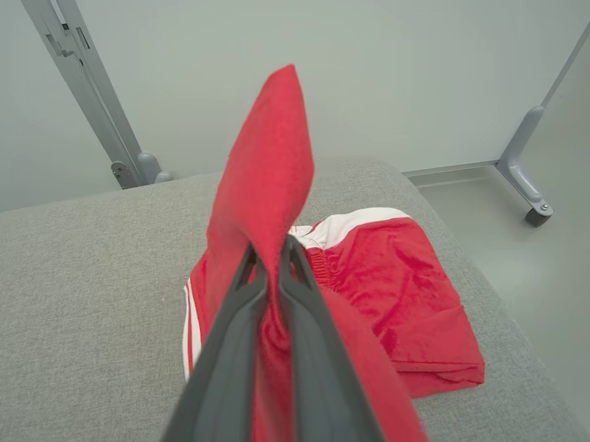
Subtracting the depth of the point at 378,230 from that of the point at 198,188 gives 7 centimetres.
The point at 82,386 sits 23 centimetres from the camera.
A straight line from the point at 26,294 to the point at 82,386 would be 13 centimetres long.
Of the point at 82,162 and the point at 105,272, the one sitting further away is the point at 82,162.
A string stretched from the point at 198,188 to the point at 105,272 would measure 15 centimetres.
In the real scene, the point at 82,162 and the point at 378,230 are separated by 62 centimetres, point to point.
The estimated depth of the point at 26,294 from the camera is 28 centimetres.
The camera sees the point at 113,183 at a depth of 65 centimetres.
